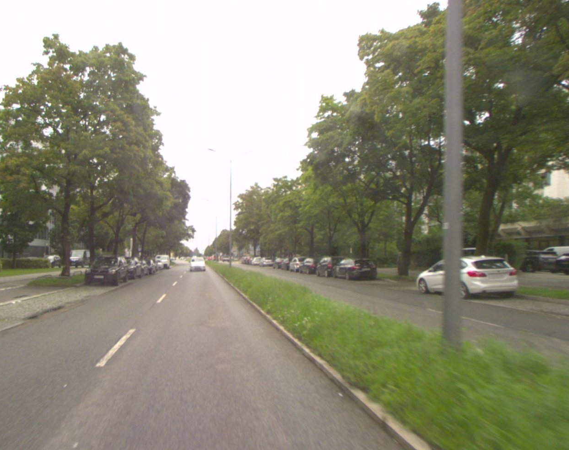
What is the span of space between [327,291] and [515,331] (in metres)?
9.23

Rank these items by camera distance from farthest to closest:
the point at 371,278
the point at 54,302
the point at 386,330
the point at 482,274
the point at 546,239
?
the point at 546,239, the point at 371,278, the point at 482,274, the point at 54,302, the point at 386,330

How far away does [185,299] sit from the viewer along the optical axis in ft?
50.8

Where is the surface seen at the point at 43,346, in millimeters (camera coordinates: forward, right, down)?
(7210, -4678, 2339)

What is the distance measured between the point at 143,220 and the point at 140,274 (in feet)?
58.1

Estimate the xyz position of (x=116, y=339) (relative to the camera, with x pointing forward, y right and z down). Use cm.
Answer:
(790, -345, 233)

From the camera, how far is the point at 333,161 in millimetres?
28886

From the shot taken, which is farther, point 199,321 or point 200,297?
point 200,297

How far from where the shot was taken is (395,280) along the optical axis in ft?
90.2

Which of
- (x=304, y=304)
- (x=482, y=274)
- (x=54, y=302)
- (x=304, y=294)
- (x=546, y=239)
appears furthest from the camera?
(x=546, y=239)

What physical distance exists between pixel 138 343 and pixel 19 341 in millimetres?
2670

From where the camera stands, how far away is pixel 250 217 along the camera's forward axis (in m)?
79.7

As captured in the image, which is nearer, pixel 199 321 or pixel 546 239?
pixel 199 321

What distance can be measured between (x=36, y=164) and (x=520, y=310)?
19633 millimetres

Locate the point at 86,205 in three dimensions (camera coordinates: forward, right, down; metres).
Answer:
(28.47, -14.48, -1.49)

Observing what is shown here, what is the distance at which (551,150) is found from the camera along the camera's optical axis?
1484 centimetres

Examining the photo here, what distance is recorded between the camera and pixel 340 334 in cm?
621

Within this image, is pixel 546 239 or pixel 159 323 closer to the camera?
pixel 159 323

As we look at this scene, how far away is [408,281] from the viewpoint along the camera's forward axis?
27184 millimetres

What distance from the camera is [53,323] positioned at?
9.87 m

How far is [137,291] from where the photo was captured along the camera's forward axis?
62.7ft

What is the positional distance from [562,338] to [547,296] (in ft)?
25.3

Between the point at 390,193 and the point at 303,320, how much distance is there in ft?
70.8
